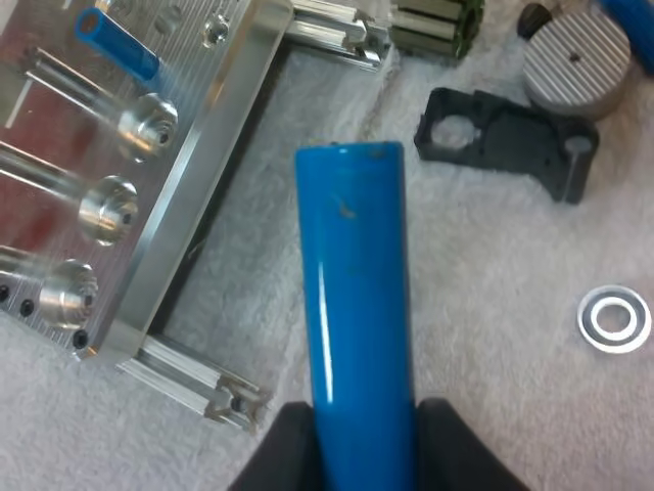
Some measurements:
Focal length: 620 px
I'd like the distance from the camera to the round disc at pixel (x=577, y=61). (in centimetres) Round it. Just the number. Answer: 29
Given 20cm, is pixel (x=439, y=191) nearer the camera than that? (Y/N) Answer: N
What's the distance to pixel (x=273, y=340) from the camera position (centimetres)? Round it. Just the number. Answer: 35
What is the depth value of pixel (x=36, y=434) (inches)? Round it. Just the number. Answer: 16
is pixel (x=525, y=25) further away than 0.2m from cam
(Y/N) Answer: Y
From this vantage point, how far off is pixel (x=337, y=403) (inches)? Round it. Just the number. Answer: 3
